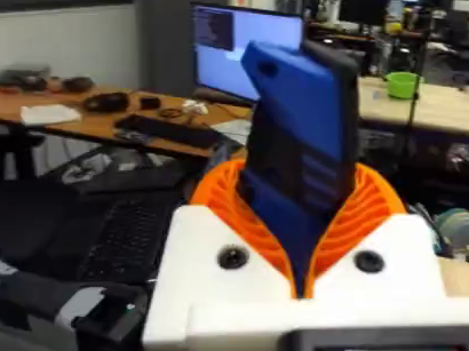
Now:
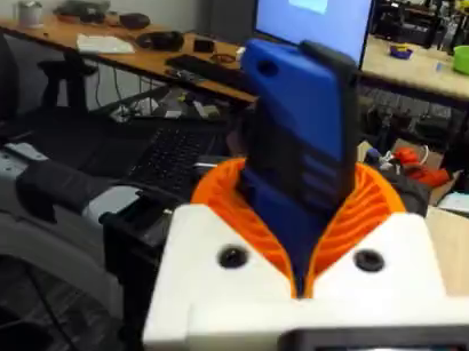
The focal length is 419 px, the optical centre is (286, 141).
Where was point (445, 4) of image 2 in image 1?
[376, 28]
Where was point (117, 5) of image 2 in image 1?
[58, 70]
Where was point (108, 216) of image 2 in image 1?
[78, 320]
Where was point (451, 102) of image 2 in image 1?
[390, 127]
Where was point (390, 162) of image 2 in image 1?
hidden
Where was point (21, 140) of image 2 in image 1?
out of view
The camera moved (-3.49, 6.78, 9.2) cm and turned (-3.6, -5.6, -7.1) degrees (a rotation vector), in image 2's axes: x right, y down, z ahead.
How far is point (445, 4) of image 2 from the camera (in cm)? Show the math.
In image 1: (376, 28)
Lens distortion: small
Without the rotation = (376, 28) rotated by (3.6, 5.6, 7.1) degrees = (438, 11)
Shift in x = 438 - 445 = -7 px, too small to triangulate
Depth: about 492.6 cm
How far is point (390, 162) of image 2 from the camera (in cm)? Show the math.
In image 1: hidden, so can't triangulate
Depth: about 106.0 cm
